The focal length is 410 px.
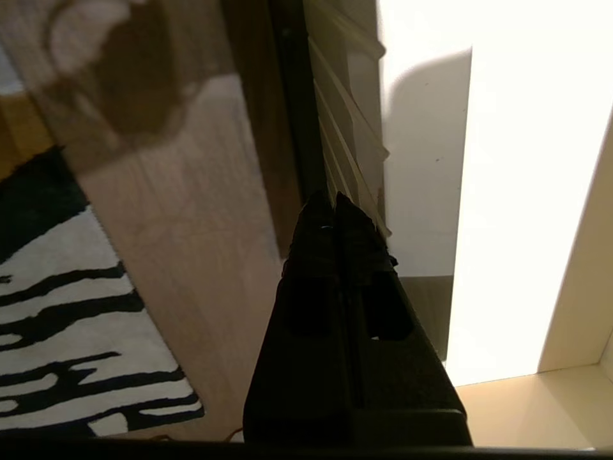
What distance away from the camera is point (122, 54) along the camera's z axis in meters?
0.445

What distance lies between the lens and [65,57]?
1.436ft

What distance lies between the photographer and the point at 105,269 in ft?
1.964

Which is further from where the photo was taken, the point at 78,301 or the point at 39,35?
the point at 78,301

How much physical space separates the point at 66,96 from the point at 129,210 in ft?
0.523

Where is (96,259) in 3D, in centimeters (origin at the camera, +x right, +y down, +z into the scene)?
(-30.3, 4.2, 58.6)

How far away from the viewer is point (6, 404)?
732 mm

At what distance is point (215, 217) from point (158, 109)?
16.4cm

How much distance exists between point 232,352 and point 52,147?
44.7 centimetres

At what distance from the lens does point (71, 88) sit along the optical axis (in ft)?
1.498

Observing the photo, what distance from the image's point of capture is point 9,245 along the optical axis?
554 mm

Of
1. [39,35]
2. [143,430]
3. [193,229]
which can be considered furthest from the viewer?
[143,430]

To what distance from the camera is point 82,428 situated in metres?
0.791

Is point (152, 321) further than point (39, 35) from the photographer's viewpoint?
Yes

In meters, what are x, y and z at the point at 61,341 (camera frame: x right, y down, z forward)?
(-0.401, 0.182, 0.662)

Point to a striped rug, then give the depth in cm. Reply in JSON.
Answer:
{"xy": [10, 332], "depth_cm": 63.8}

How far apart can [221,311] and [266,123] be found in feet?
1.090

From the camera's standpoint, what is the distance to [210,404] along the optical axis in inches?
32.31
